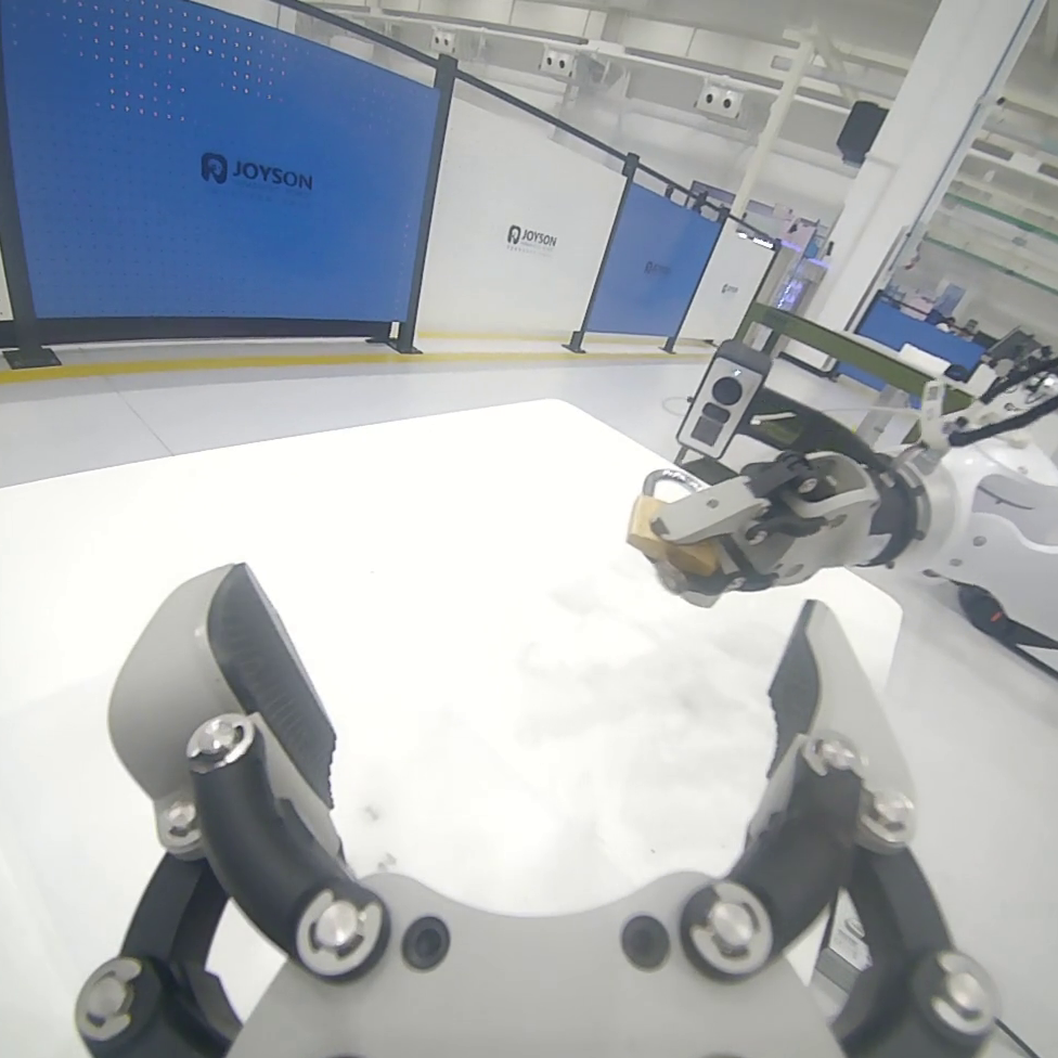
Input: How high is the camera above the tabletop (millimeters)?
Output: 277 millimeters
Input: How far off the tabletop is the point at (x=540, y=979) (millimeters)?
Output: 213 millimeters
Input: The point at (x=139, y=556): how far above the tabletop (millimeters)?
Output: 0 millimeters
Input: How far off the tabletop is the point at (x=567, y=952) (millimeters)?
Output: 213 millimeters
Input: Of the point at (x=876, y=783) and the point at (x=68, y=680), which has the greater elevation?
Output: the point at (x=876, y=783)
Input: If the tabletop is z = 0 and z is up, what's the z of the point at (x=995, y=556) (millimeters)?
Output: 195 millimeters
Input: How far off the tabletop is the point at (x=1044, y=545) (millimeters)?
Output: 211 millimeters
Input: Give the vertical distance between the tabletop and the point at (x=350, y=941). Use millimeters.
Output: 207 millimeters
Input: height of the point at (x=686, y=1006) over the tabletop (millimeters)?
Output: 218 millimeters
